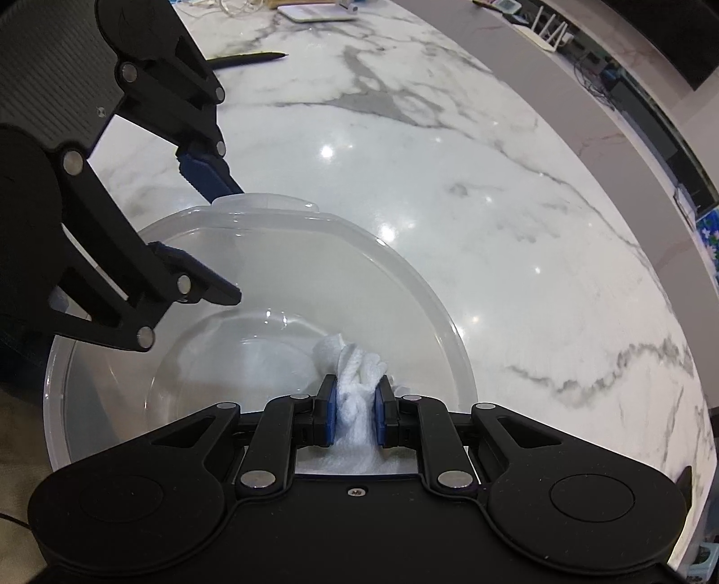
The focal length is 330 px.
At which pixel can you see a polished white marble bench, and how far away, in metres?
[450,188], 0.256 metres

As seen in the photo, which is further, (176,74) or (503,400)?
(503,400)

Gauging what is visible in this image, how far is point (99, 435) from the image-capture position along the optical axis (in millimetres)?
133

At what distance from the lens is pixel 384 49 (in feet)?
1.08

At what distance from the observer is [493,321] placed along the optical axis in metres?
0.22

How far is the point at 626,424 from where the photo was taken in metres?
0.22

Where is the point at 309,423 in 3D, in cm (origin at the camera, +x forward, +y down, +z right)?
(9.5, 3.6, -1.4)

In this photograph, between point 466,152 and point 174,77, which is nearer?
point 174,77

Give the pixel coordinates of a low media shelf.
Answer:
(629, 90)

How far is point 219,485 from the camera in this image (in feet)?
0.17

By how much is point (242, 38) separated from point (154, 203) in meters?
0.25

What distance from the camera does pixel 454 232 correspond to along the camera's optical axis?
0.24m

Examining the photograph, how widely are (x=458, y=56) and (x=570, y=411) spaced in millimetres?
480

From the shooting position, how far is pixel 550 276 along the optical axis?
254 mm

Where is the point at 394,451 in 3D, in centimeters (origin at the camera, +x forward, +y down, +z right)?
(9.9, 4.7, 1.2)

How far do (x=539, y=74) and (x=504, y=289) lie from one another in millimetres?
1291

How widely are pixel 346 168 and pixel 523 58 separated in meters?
1.32

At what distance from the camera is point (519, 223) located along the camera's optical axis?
26.6 cm

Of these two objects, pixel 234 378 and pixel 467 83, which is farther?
pixel 467 83
